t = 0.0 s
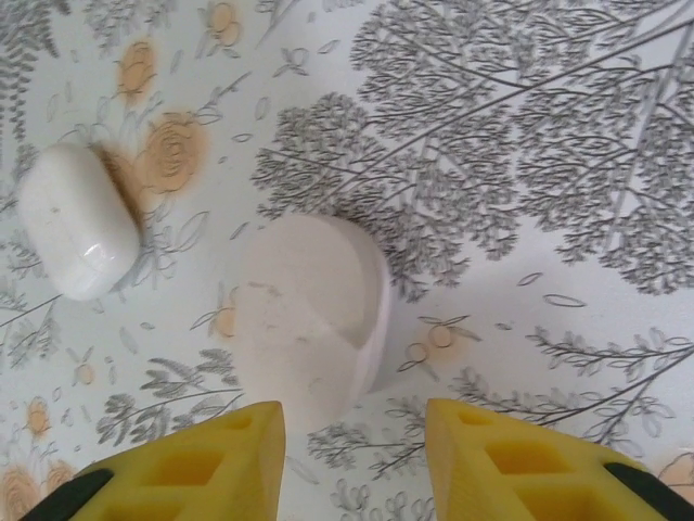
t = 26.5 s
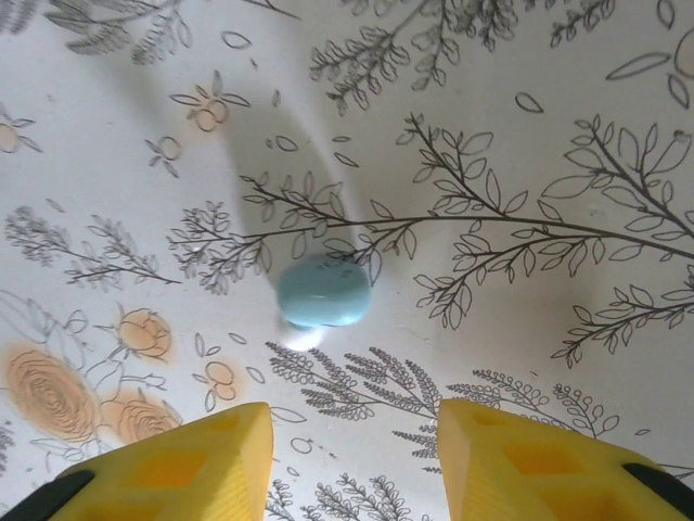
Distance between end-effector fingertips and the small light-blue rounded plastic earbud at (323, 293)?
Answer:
approximately 3.0 centimetres
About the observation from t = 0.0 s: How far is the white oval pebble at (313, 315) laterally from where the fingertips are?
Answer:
left: 1.0 centimetres
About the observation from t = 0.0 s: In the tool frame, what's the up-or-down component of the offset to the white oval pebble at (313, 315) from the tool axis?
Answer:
up: 1.4 centimetres
